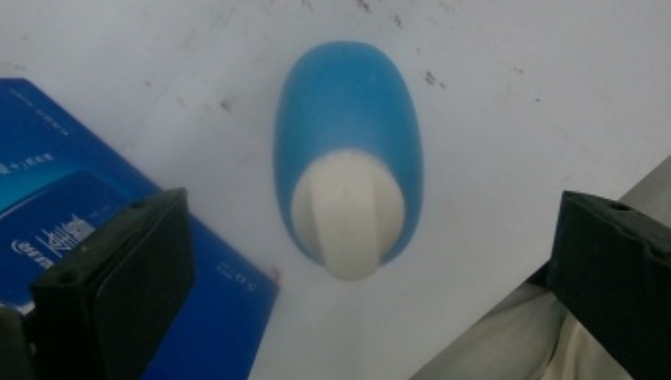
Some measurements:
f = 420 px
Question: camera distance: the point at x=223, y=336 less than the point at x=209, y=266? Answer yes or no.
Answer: yes

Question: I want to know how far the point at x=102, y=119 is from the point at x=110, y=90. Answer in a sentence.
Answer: The Euclidean distance from the point at x=102, y=119 to the point at x=110, y=90 measures 2.3 centimeters.

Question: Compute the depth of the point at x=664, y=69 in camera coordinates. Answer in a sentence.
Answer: The photo places the point at x=664, y=69 at a depth of 28.3 centimeters.

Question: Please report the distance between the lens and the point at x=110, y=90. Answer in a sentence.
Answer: The camera sees the point at x=110, y=90 at a depth of 30.1 centimeters.

